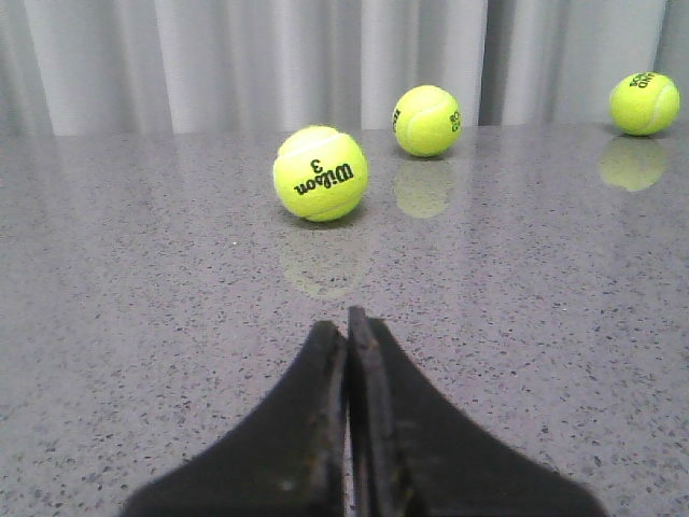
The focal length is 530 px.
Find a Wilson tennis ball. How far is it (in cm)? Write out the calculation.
Position in the image: (426, 119)
Endpoints: (426, 85), (426, 156)
Span in pixels = 156 - 85 = 71 px
Physical span ≈ 6.9 cm
Depth = focal length * physical span / span in pixels = 530 * 6.9 / 71 = 51.5 cm
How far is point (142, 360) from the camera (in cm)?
25.1
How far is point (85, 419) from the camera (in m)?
0.217
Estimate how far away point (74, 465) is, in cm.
19.6
